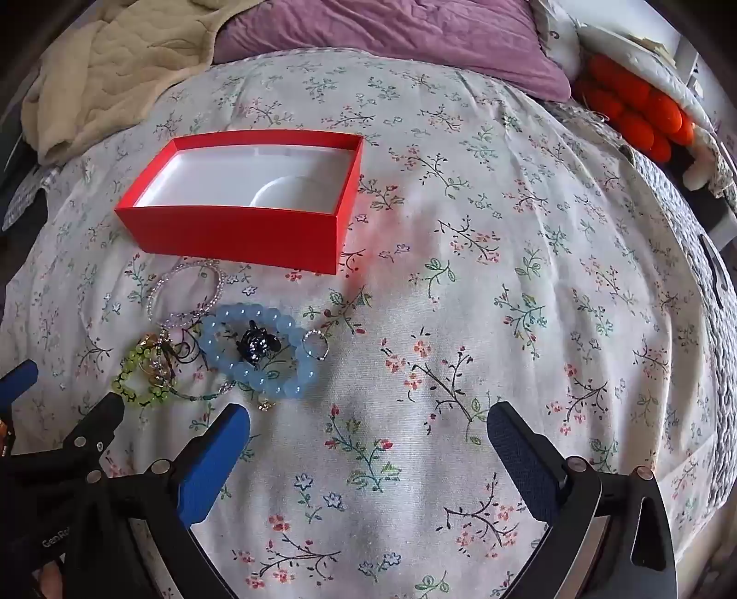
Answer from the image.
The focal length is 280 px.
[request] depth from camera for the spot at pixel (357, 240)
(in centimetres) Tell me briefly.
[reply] Its depth is about 20.8 centimeters.
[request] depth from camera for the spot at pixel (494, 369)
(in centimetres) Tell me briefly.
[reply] Its depth is about 16.7 centimeters.
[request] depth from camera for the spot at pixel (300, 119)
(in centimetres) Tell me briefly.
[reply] Its depth is about 26.4 centimeters.
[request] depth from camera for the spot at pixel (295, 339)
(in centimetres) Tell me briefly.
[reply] Its depth is about 16.6 centimeters.
